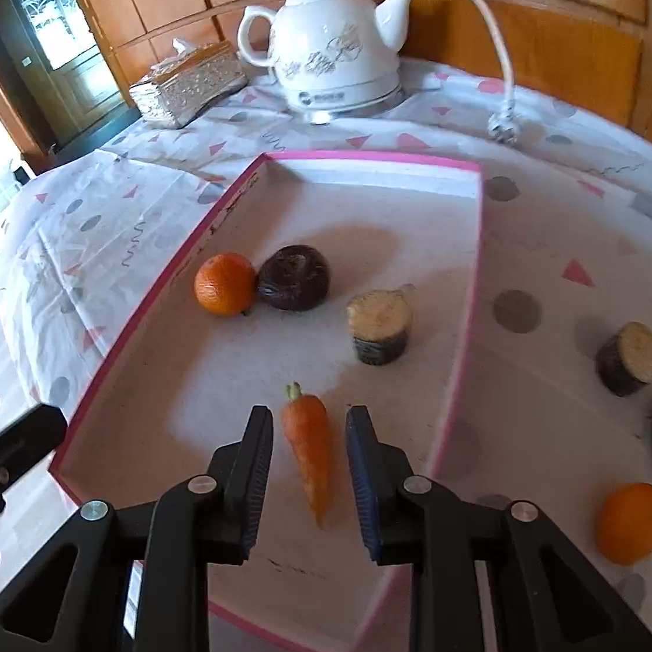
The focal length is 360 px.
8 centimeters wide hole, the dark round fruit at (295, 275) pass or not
yes
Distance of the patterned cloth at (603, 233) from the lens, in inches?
About 7.9 inches.
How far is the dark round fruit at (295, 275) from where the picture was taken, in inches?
That's 8.0 inches.
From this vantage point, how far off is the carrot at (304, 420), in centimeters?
Looks like 15.7 centimeters.
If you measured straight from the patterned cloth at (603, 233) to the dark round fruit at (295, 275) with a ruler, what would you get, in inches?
Roughly 9.3 inches in a straight line.
